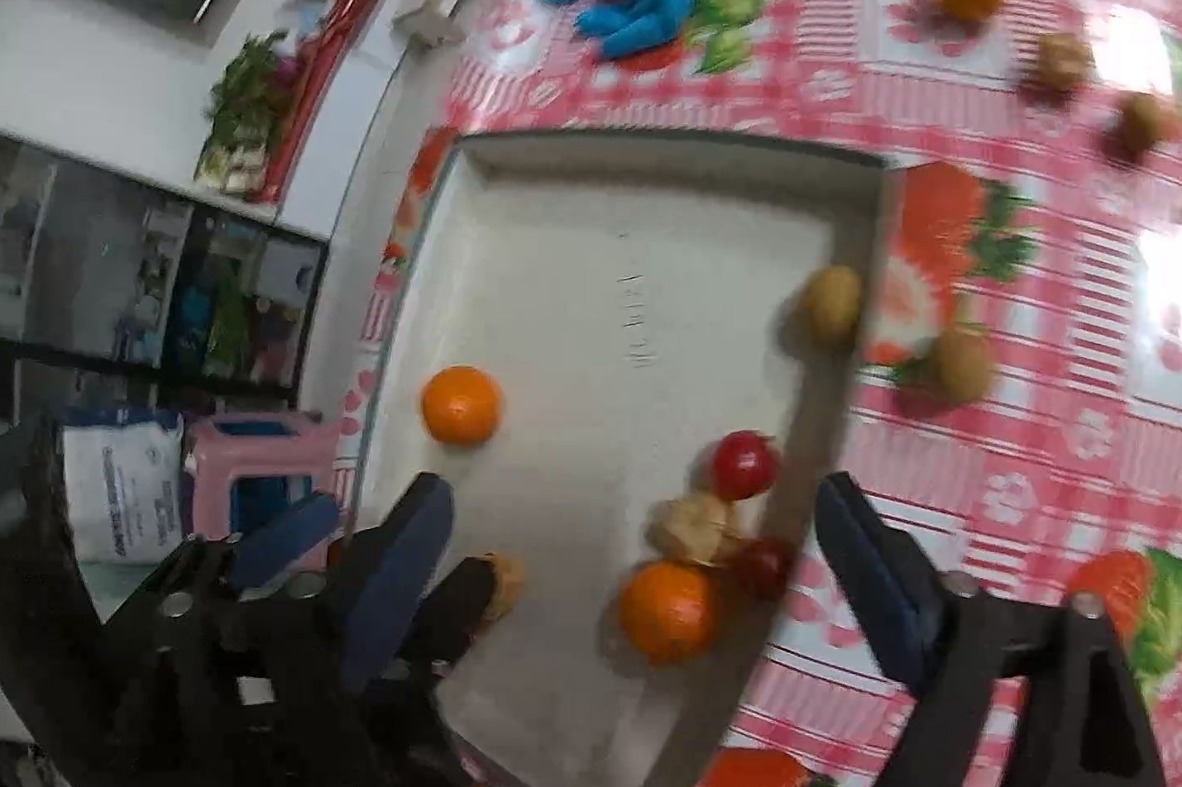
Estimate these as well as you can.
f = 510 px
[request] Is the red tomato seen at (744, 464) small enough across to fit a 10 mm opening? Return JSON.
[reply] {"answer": false}
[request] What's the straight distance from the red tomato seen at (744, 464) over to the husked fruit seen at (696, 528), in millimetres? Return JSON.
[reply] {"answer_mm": 26}
